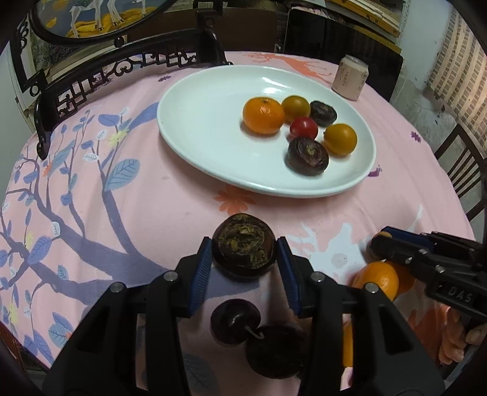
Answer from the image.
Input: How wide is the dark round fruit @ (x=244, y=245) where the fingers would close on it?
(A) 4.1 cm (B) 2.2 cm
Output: (A) 4.1 cm
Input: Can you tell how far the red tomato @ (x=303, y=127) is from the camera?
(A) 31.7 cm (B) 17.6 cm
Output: (B) 17.6 cm
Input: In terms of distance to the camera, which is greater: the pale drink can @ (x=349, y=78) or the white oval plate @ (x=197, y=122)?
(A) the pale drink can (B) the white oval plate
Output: (A) the pale drink can
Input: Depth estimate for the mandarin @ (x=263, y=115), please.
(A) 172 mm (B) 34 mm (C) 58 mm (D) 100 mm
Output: (A) 172 mm
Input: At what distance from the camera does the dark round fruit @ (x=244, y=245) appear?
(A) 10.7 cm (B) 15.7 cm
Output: (A) 10.7 cm
